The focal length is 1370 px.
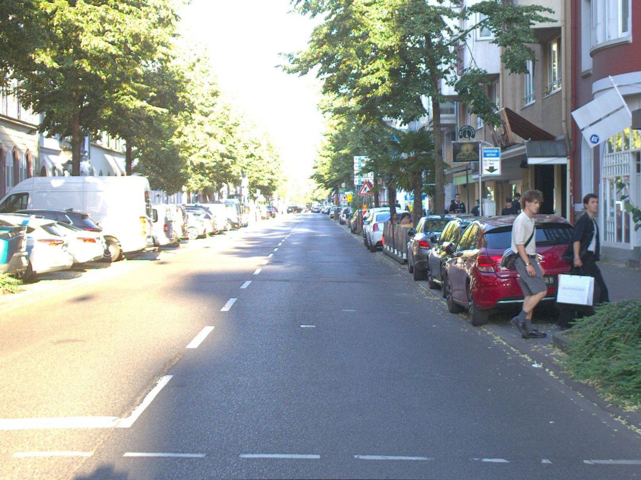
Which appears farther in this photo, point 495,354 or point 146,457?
point 495,354

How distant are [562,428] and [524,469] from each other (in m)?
1.73

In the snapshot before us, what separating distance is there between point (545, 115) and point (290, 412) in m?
35.5

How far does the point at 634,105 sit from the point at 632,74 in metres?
2.02

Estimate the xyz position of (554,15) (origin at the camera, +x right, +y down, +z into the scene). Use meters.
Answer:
(6.18, -5.91, 36.29)

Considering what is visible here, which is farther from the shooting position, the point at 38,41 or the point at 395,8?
the point at 395,8

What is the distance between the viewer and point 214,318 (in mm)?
19443

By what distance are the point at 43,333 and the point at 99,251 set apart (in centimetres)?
1822

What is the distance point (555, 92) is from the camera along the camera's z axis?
42959mm

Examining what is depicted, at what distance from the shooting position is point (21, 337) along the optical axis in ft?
56.7

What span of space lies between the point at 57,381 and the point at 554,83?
1284 inches

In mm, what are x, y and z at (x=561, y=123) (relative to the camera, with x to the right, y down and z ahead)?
(7389, -3572, 42176)

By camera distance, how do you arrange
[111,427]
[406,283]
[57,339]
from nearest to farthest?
[111,427] < [57,339] < [406,283]

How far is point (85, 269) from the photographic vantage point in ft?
117

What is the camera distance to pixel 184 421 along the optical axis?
9.94m

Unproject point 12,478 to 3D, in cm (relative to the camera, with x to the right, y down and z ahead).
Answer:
(-178, 137, 792)

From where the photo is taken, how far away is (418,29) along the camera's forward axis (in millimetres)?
34395

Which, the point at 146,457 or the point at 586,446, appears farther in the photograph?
the point at 586,446

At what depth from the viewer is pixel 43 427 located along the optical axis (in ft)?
32.1

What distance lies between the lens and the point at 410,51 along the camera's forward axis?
35742 mm

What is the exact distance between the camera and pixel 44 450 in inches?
346

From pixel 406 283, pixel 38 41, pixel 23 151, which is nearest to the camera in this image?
pixel 38 41

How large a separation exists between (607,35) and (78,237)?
13356mm
